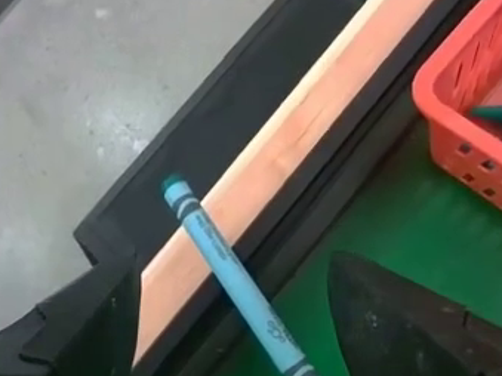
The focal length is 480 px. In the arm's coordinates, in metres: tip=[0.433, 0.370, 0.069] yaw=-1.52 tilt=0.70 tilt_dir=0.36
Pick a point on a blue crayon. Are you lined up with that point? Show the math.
Blue crayon: at (236, 284)
Spot straight below the gripper: (258, 287)
Gap right in the picture ≈ -0.006 m
Gap up in the picture ≈ 0.001 m
Picture right, in the arm's axes = (cos(yaw), sin(yaw)) = (cos(-1.52), sin(-1.52)) = (0.051, -0.999)
Picture up, in the arm's axes = (-sin(yaw), cos(yaw)) = (0.999, 0.051)
Move = gap right · picture right + gap up · picture up = -0.006 · (0.051, -0.999) + 0.001 · (0.999, 0.051) = (0.001, 0.006) m
Goal = tip + move = (0.433, 0.370) + (0.001, 0.006) = (0.434, 0.376) m
Distance to move = √(0.001² + 0.006²) = 0.006 m
Lined up (within 0.02 m)? 0.006 < 0.02, so yes
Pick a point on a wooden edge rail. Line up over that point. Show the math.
Wooden edge rail: at (308, 108)
Spot straight below the gripper: (258, 287)
Gap right in the picture ≈ 0.019 m
Gap up in the picture ≈ 0.068 m
Picture right, in the arm's axes = (cos(yaw), sin(yaw)) = (cos(-1.52), sin(-1.52)) = (0.051, -0.999)
Picture up, in the arm's axes = (-sin(yaw), cos(yaw)) = (0.999, 0.051)
Move = gap right · picture right + gap up · picture up = 0.019 · (0.051, -0.999) + 0.068 · (0.999, 0.051) = (0.069, -0.016) m
Goal = tip + move = (0.433, 0.370) + (0.069, -0.016) = (0.502, 0.354) m
Distance to move = √(0.069² + (-0.016)²) = 0.071 m
Lined up before the move (within 0.02 m)? 0.071 ≥ 0.02, so no
